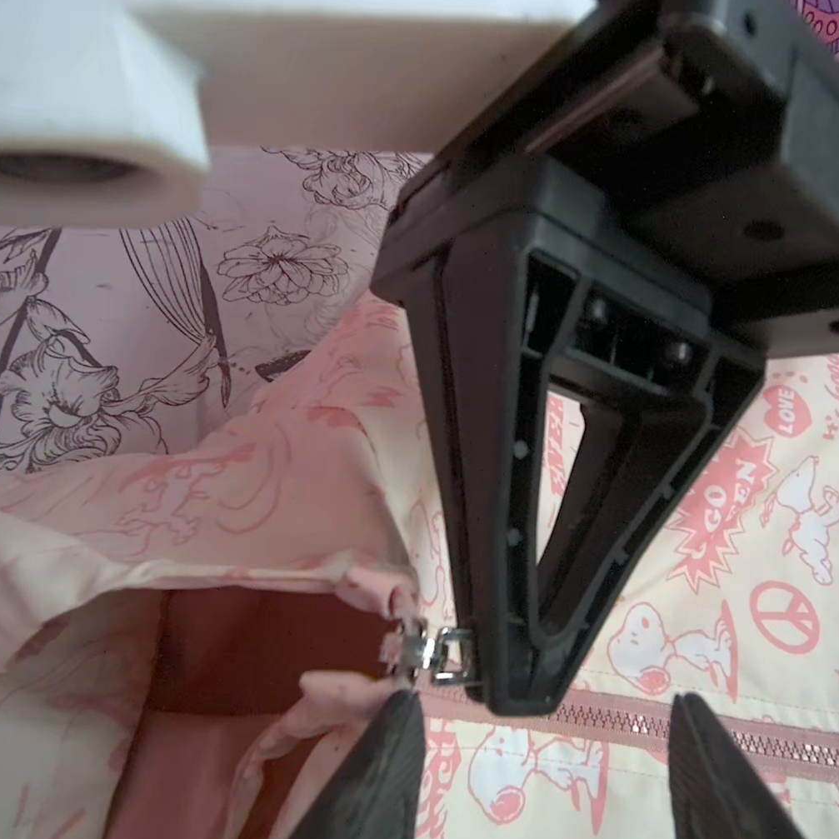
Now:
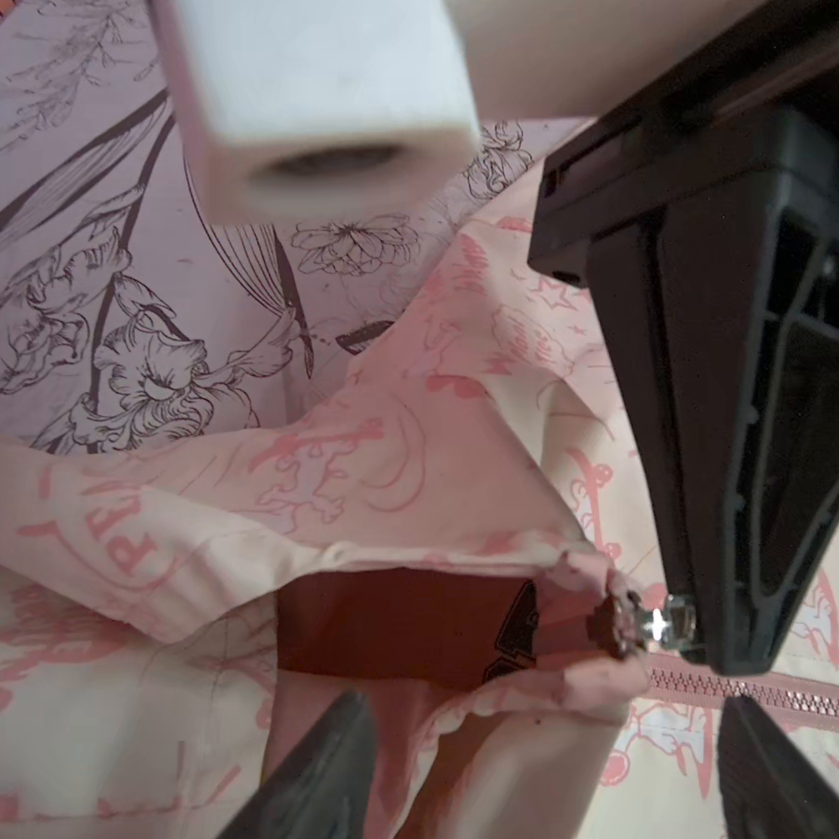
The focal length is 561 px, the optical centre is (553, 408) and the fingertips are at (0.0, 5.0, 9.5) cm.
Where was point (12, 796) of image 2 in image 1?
out of view
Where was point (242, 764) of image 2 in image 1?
[88, 807]
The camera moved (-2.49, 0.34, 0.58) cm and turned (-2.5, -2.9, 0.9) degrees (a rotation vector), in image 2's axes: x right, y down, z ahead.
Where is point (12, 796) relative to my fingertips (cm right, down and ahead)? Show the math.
Match in image 1: out of view, so can't triangulate
Depth: about 12.7 cm
Right of the camera: about -12.3 cm
Down from the camera: about 8.3 cm
Offset = (right, down, depth) - fingertips = (-12.3, 8.3, 12.7) - (0.0, 5.0, 9.5) = (-12.3, 3.3, 3.2) cm
Is that point where the fingertips would close? no
